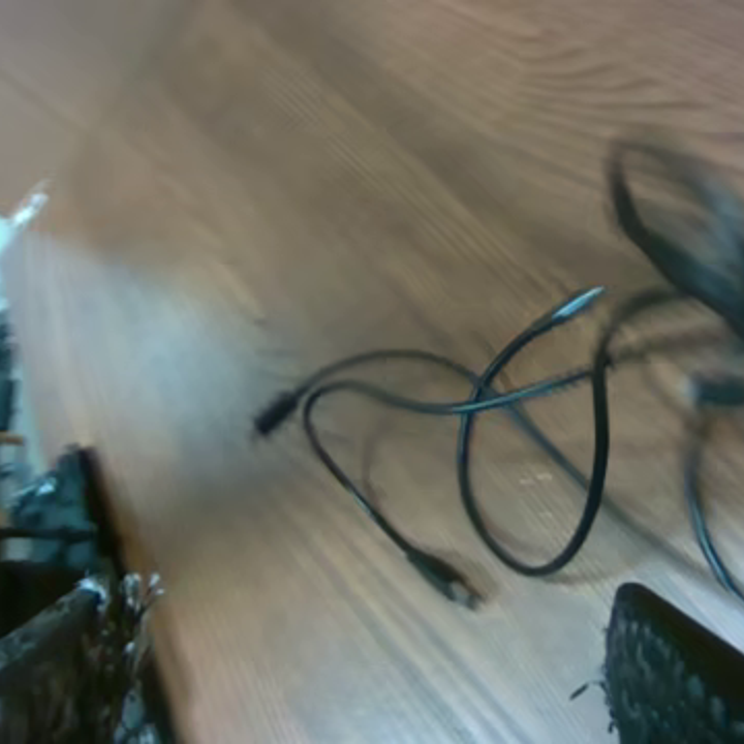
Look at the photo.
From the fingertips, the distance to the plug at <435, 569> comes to 0.28 meters.
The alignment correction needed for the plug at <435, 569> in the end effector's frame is 0.03 meters right and 0.18 meters down.
